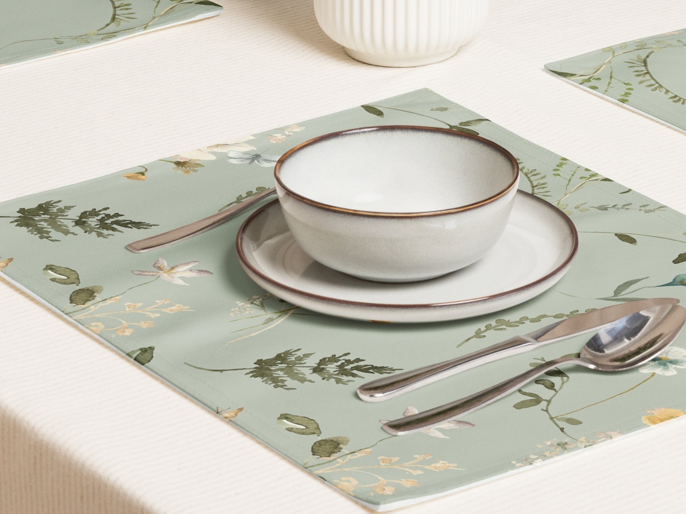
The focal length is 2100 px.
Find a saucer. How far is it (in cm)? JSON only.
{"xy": [414, 302], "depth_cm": 117.5}
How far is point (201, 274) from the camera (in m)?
1.22
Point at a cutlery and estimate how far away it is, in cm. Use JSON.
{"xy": [506, 349], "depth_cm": 113.1}
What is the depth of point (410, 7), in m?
1.50
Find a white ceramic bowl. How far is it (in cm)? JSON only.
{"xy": [397, 200], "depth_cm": 124.0}
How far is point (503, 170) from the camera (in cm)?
120.6
